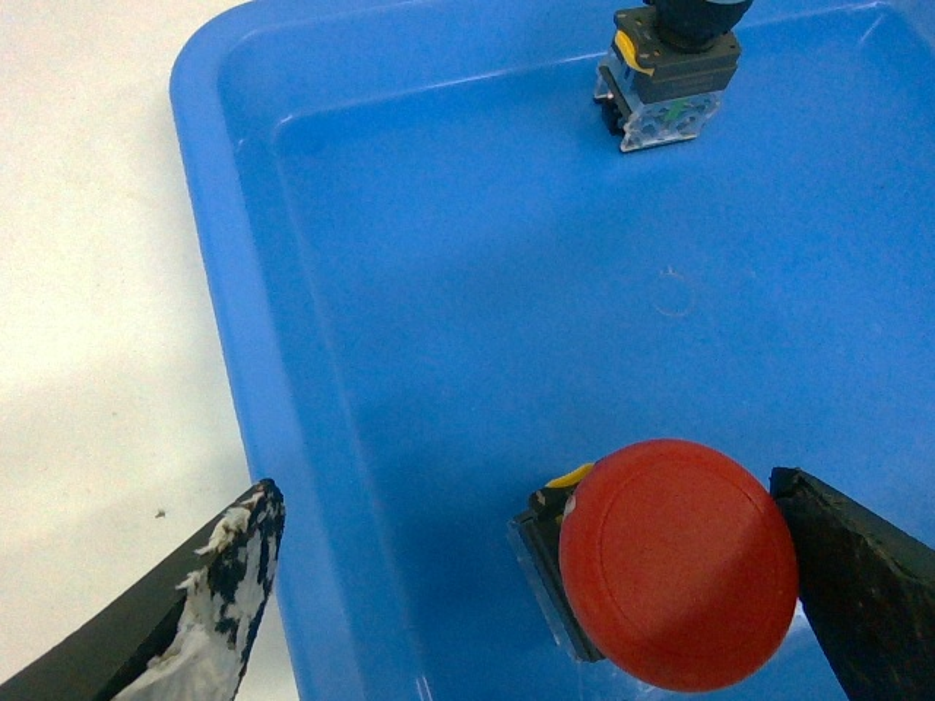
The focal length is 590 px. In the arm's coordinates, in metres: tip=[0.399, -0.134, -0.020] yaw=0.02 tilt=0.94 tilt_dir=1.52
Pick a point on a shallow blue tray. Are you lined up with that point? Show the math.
Shallow blue tray: at (439, 292)
Spot straight below the gripper: (498, 545)
Error right in the image ~ -0.016 m
Error up in the image ~ 0.076 m
Image right, in the arm's axes = (cos(yaw), sin(yaw)) = (cos(0.02), sin(0.02)) = (1.000, 0.020)
Image up, in the arm's axes = (-sin(yaw), cos(yaw)) = (-0.020, 1.000)
Move = error right * image right + error up * image up = -0.016 * (1.000, 0.020) + 0.076 * (-0.020, 1.000) = (-0.018, 0.076) m
Target = tip + move = (0.399, -0.134) + (-0.018, 0.076) = (0.381, -0.058) m
Distance to move = sqrt((-0.018)**2 + 0.076**2) = 0.078 m
Lined up (within 0.02 m)? 0.078 >= 0.02, so no
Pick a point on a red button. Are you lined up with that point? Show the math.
Red button: at (680, 562)
Spot straight below the gripper: (498, 545)
Error right in the image ~ 0.021 m
Error up in the image ~ -0.011 m
Image right, in the arm's axes = (cos(yaw), sin(yaw)) = (cos(0.02), sin(0.02)) = (1.000, 0.020)
Image up, in the arm's axes = (-sin(yaw), cos(yaw)) = (-0.020, 1.000)
Move = error right * image right + error up * image up = 0.021 * (1.000, 0.020) + (-0.011) * (-0.020, 1.000) = (0.021, -0.011) m
Target = tip + move = (0.399, -0.134) + (0.021, -0.011) = (0.420, -0.145) m
Distance to move = sqrt(0.021**2 + (-0.011)**2) = 0.024 m
Lined up (within 0.02 m)? 0.024 >= 0.02, so no
